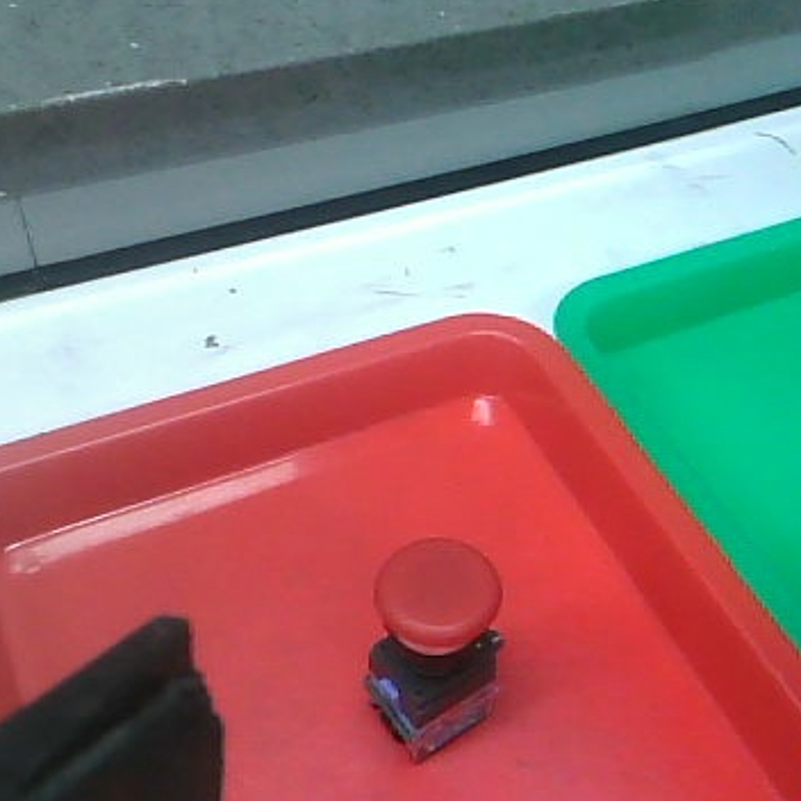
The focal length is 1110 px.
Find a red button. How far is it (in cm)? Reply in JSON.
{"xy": [435, 590], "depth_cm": 33.2}
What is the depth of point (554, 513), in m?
0.451
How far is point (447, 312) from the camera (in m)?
0.531
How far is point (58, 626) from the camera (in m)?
0.397
